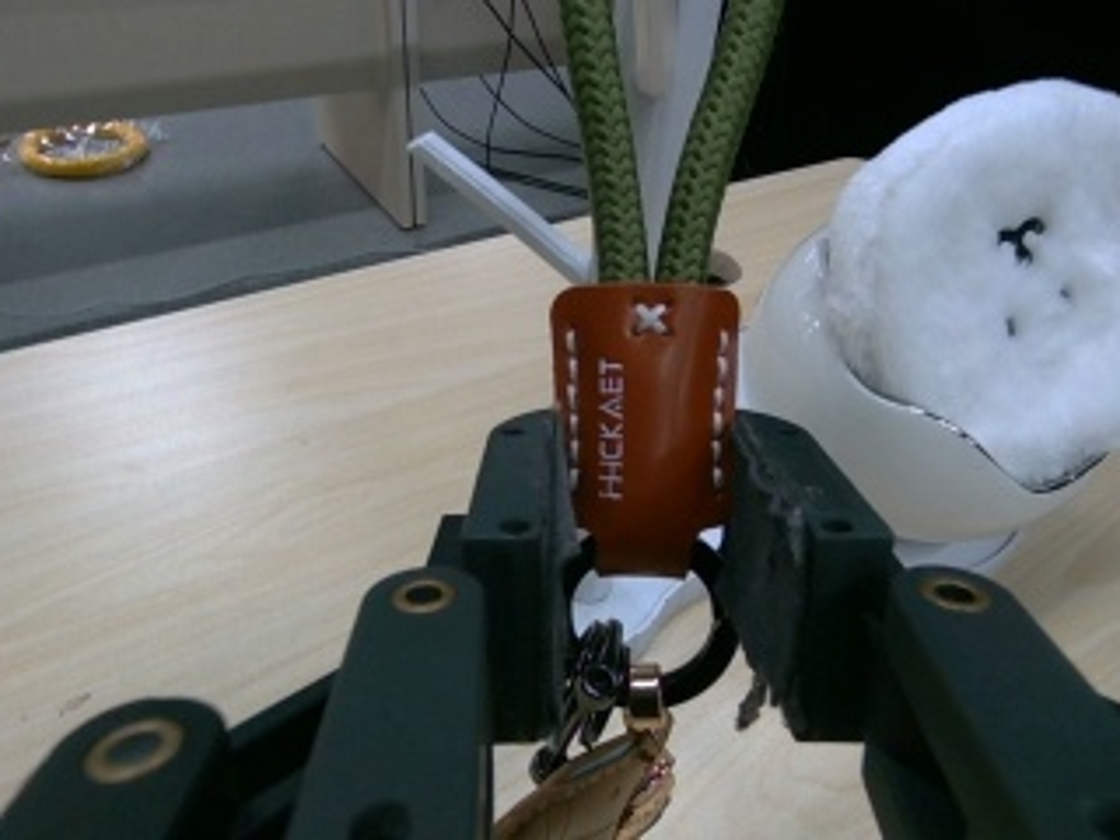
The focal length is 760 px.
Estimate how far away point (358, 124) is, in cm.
180.7
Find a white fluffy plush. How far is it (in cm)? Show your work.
Location: (1030, 243)
Edge pixels: (944, 109), (1115, 450)
Apparent size = √((1115 − 944)² + (450 − 109)²) = 381 px
Real size ≈ 12.8 cm
Depth = focal length × real size ÷ apparent size = 760 × 12.8 ÷ 381 = 25.5 cm
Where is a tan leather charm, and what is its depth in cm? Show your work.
Location: (642, 334)
Edge pixels: (644, 285), (644, 572)
Apparent size = 572 − 285 = 287 px
Real size ≈ 3.3 cm
Depth = focal length × real size ÷ apparent size = 760 × 3.3 ÷ 287 = 8.7 cm
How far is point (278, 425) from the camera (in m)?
0.334
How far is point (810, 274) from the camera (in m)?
0.265
